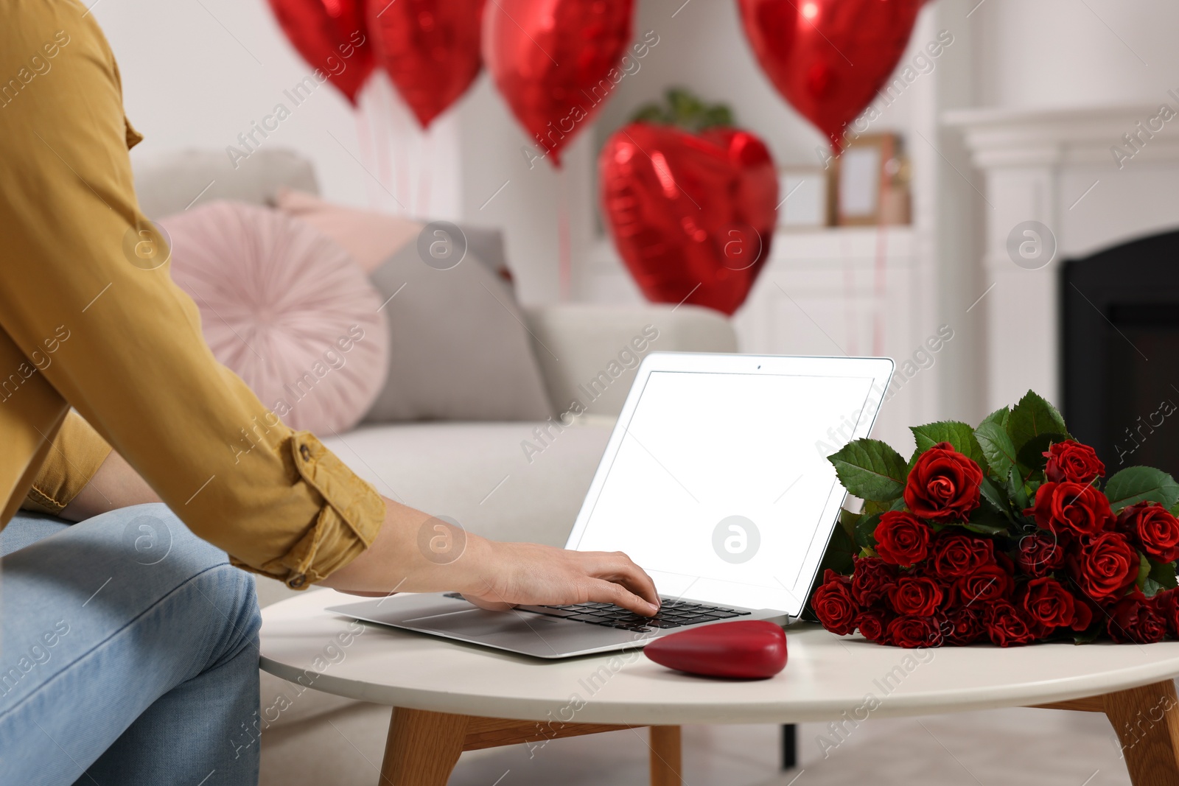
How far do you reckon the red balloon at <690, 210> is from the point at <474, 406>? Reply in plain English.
Roughly 0.66 m.
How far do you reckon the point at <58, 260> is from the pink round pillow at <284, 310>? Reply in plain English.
Roughly 1.11 m.
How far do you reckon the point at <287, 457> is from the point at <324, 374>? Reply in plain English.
Roughly 1.04 m.
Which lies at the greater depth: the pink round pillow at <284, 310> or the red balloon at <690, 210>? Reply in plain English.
The red balloon is more distant.
